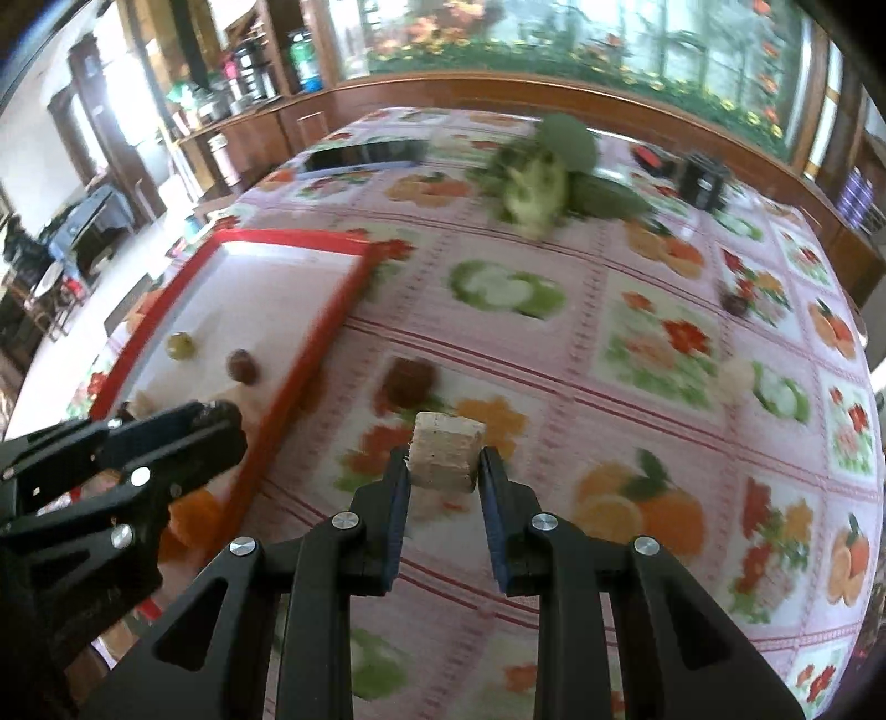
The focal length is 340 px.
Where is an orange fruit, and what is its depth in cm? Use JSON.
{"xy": [671, 516], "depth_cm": 14.1}
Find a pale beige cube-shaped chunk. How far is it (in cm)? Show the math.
Location: (444, 448)
Edges: (438, 489), (452, 417)
Span in the image = √((452 − 438)² + (489 − 417)²) = 73 px
Real span ≈ 2.6 cm
Depth = focal length × real span / span in the image = 340 × 2.6 / 73 = 12.1 cm
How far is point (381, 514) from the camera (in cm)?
8.2
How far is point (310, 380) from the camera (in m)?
0.207
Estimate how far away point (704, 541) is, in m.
0.129
